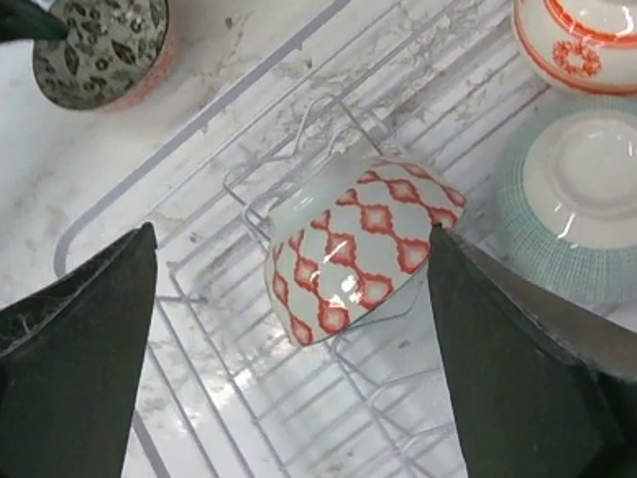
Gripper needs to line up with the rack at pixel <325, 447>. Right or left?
right
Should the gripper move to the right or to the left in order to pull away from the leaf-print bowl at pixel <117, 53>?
right
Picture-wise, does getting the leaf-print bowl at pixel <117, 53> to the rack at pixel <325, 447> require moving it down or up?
down
